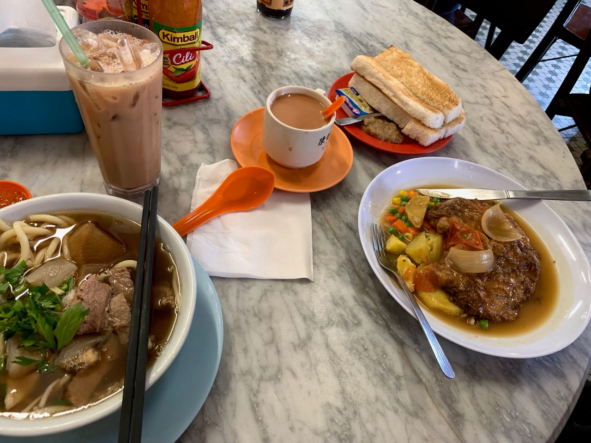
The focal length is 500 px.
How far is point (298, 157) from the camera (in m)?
0.53
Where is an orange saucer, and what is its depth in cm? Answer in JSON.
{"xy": [290, 176], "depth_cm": 55.1}
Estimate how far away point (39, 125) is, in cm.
51.8
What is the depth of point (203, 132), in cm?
58.8
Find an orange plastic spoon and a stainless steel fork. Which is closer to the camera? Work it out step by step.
Orange plastic spoon: at (232, 196), depth ≈ 51.0 cm
Stainless steel fork: at (413, 302), depth ≈ 45.6 cm
Compare the depths: 45.6 < 51.0
Closer: stainless steel fork
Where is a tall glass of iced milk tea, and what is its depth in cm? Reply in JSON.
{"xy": [120, 101], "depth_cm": 40.5}
